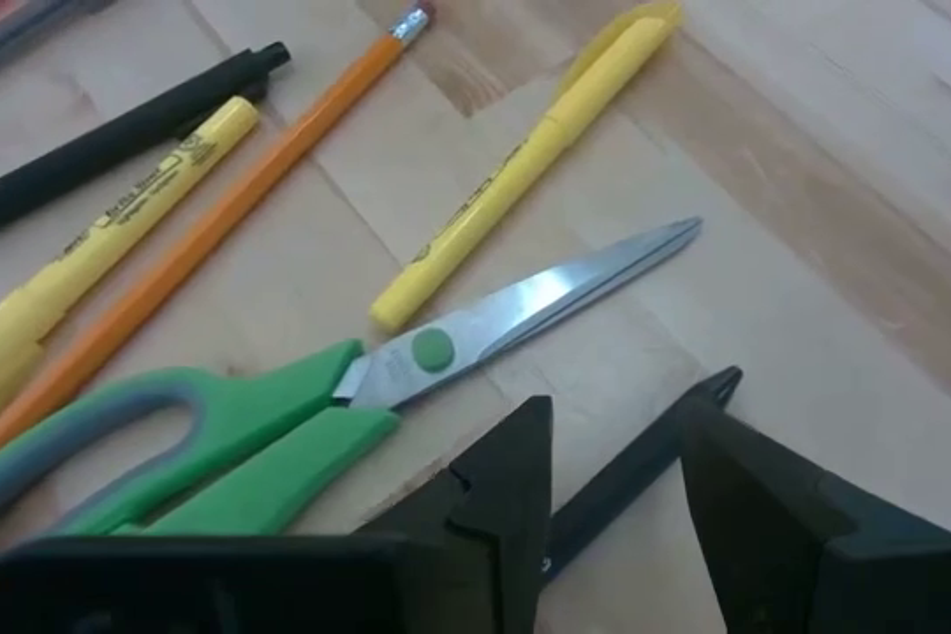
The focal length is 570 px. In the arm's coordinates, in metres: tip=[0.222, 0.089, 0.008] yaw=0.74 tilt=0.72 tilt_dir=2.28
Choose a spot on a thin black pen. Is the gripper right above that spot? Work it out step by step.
Thin black pen: pixel (633, 472)
Spot straight below the gripper: (603, 443)
Offset right in the image ≈ 0.006 m
Offset up in the image ≈ -0.007 m
Image right, in the arm's axes = (cos(yaw), sin(yaw)) = (cos(0.74), sin(0.74)) = (0.738, 0.674)
Image up, in the arm's axes = (-sin(yaw), cos(yaw)) = (-0.674, 0.738)
Move = offset right × image right + offset up × image up = 0.006 × (0.738, 0.674) + (-0.007) × (-0.674, 0.738) = (0.009, -0.001) m
New position = tip + move = (0.222, 0.089) + (0.009, -0.001) = (0.231, 0.088) m
Distance to move = √(0.009² + (-0.001)²) = 0.009 m
Lined up (within 0.02 m)? 0.009 < 0.02, so yes
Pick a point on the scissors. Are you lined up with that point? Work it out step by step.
Scissors: pixel (228, 441)
Spot straight below the gripper: (603, 443)
Offset right in the image ≈ -0.086 m
Offset up in the image ≈ -0.002 m
Image right, in the arm's axes = (cos(yaw), sin(yaw)) = (cos(0.74), sin(0.74)) = (0.738, 0.674)
Image up, in the arm's axes = (-sin(yaw), cos(yaw)) = (-0.674, 0.738)
Move = offset right × image right + offset up × image up = -0.086 × (0.738, 0.674) + (-0.002) × (-0.674, 0.738) = (-0.062, -0.059) m
New position = tip + move = (0.222, 0.089) + (-0.062, -0.059) = (0.160, 0.030) m
Distance to move = √((-0.062)² + (-0.059)²) = 0.086 m
Lined up (within 0.02 m)? 0.086 ≥ 0.02, so no
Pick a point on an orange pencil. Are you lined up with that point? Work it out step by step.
Orange pencil: pixel (228, 194)
Spot straight below the gripper: (603, 443)
Offset right in the image ≈ -0.104 m
Offset up in the image ≈ 0.068 m
Image right, in the arm's axes = (cos(yaw), sin(yaw)) = (cos(0.74), sin(0.74)) = (0.738, 0.674)
Image up, in the arm's axes = (-sin(yaw), cos(yaw)) = (-0.674, 0.738)
Move = offset right × image right + offset up × image up = -0.104 × (0.738, 0.674) + 0.068 × (-0.674, 0.738) = (-0.123, -0.020) m
New position = tip + move = (0.222, 0.089) + (-0.123, -0.020) = (0.099, 0.069) m
Distance to move = √((-0.123)² + (-0.020)²) = 0.125 m
Lined up (within 0.02 m)? 0.125 ≥ 0.02, so no
